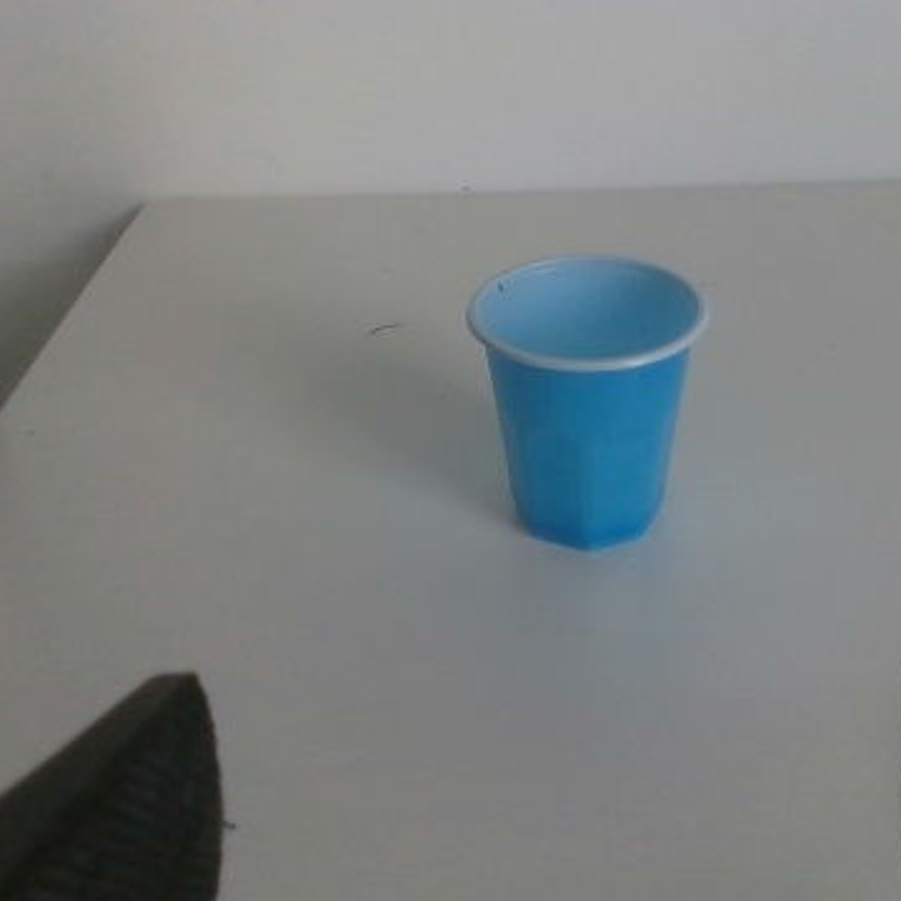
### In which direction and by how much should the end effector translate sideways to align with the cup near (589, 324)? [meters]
right 0.015

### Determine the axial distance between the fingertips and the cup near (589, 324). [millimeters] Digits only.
280

